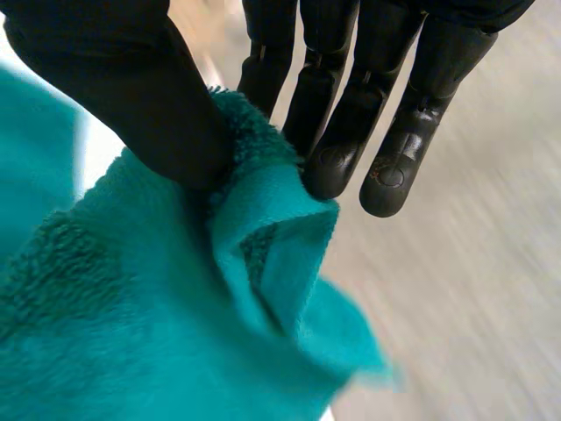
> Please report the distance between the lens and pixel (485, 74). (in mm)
620 mm
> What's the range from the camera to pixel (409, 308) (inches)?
23.1 in
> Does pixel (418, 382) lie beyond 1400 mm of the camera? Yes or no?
no
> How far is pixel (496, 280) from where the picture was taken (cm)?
54.6 cm
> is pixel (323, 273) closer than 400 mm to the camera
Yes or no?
no
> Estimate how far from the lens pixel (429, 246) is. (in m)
0.596 m
